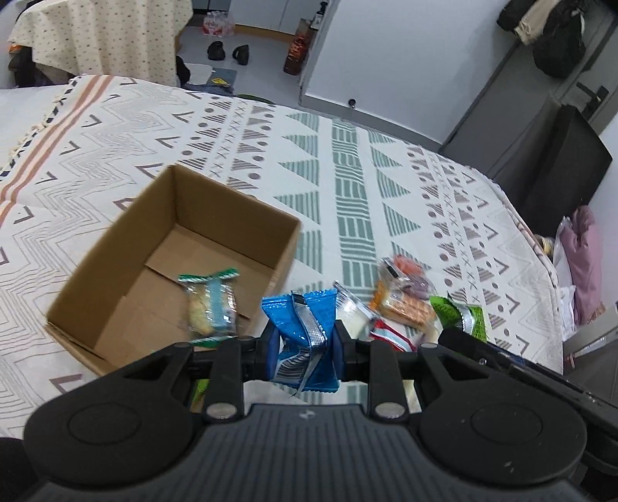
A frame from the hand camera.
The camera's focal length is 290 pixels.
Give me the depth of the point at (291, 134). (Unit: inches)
~20.1 in
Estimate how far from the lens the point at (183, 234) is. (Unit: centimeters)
~32.4 cm
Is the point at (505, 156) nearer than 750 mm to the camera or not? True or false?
false
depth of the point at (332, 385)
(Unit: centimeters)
~13.5 cm
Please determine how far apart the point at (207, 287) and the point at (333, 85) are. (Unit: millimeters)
~1442 mm
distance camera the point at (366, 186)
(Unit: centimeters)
~48.5 cm
